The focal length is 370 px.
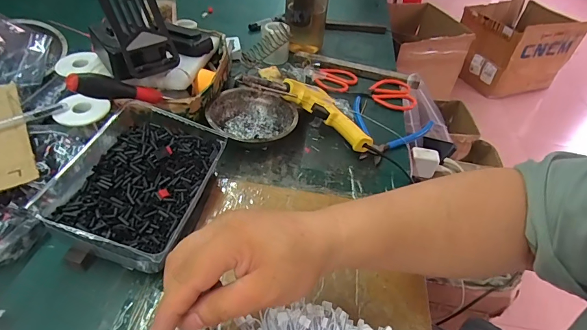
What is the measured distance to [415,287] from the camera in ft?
1.281

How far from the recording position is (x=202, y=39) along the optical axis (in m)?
0.554

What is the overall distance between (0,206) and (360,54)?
2.077ft

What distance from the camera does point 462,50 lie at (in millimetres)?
1670

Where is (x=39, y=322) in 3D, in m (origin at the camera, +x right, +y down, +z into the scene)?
(-0.238, 0.148, 0.347)

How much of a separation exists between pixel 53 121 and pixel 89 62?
129 mm

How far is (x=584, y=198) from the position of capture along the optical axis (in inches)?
11.15

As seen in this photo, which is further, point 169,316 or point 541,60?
point 541,60

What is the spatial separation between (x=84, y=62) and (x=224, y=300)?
458 mm

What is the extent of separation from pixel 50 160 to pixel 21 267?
0.125 metres

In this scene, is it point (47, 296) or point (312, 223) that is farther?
point (47, 296)

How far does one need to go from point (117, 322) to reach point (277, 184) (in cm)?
23.4

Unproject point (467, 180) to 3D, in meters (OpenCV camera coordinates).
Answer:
(0.163, 0.015, 0.345)

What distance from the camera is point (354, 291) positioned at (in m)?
0.387

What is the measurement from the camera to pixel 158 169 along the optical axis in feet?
1.410

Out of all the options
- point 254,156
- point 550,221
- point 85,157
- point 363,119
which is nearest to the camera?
point 550,221

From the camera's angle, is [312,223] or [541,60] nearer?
[312,223]

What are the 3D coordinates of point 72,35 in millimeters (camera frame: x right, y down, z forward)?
(-335, -196, 561)

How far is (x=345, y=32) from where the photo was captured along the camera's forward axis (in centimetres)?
81.9

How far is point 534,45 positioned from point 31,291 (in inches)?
84.28

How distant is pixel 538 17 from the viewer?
2.096m

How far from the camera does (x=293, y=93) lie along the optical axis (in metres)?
0.545

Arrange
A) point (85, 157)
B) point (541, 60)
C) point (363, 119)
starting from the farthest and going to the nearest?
point (541, 60) → point (363, 119) → point (85, 157)
